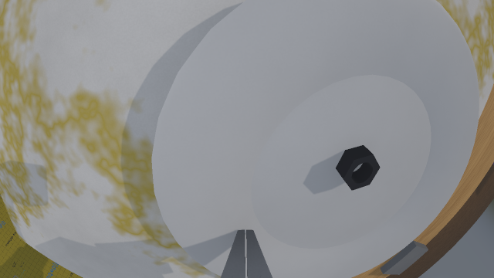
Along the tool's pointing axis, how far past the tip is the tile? 0.3 inches.
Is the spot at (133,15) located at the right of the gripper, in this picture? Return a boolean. False
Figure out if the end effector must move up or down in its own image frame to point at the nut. Up.
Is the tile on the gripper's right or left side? Right.
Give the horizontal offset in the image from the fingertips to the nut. Right by 2.5 inches.
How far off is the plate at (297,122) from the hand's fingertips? 2.7 inches.
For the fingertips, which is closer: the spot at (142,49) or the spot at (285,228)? The spot at (285,228).
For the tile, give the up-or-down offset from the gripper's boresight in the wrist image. Down by 3.8 inches.
